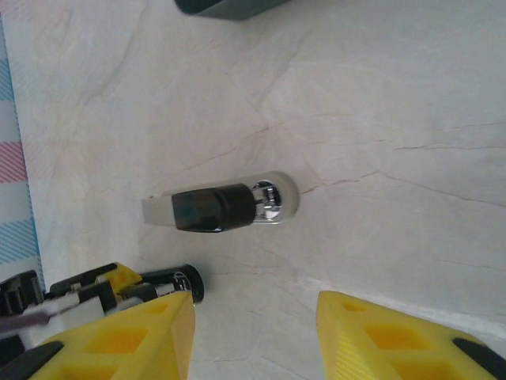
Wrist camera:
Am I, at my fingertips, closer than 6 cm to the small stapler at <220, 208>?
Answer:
no
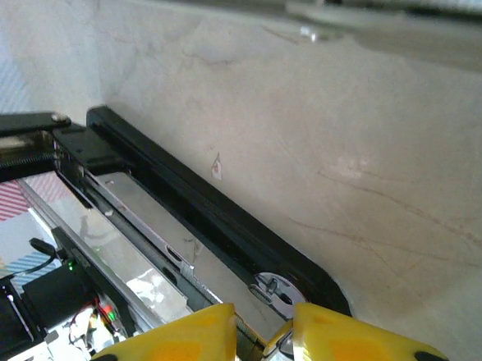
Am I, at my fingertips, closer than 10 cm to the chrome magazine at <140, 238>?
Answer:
yes
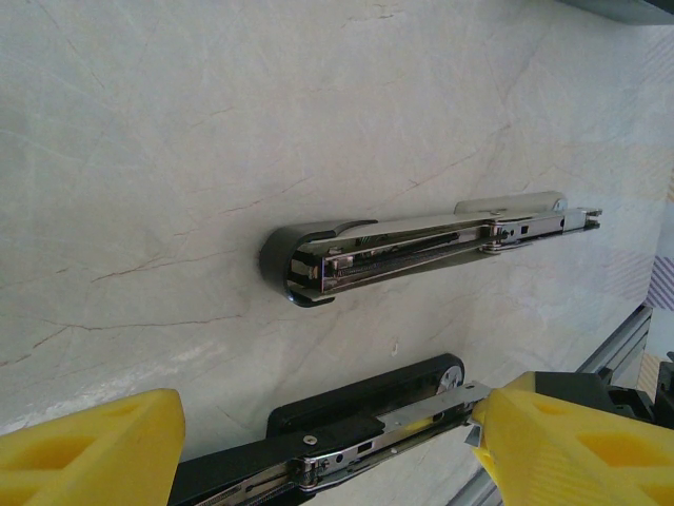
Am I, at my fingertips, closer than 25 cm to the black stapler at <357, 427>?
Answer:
yes
